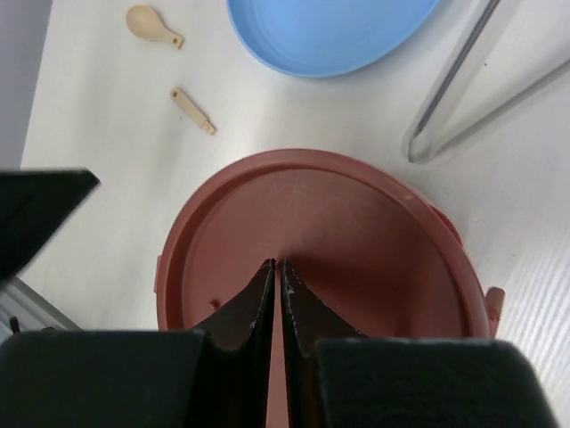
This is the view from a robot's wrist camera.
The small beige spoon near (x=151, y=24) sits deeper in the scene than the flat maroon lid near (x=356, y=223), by 0.24 m.
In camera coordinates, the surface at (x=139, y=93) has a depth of 0.40 m.
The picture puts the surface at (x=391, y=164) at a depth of 0.28 m.
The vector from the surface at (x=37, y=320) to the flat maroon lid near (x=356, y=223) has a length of 0.54 m.
